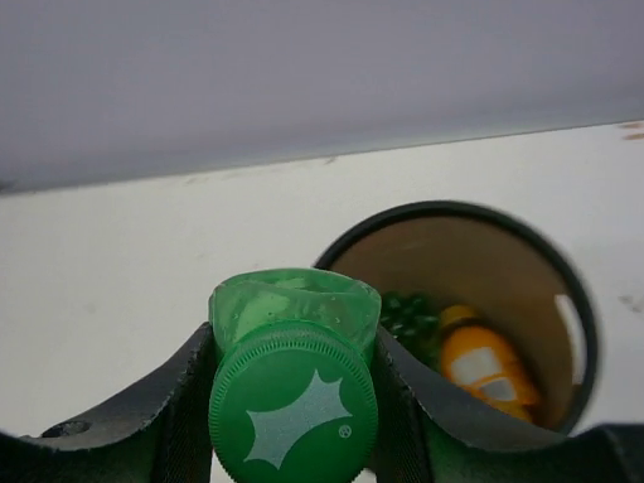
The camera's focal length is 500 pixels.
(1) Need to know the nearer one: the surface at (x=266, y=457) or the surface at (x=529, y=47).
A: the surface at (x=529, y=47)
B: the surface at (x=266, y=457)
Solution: B
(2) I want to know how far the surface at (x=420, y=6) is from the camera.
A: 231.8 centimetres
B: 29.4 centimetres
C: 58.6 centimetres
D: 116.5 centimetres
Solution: C
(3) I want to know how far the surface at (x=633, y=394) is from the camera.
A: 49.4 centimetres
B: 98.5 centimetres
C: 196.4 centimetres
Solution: A
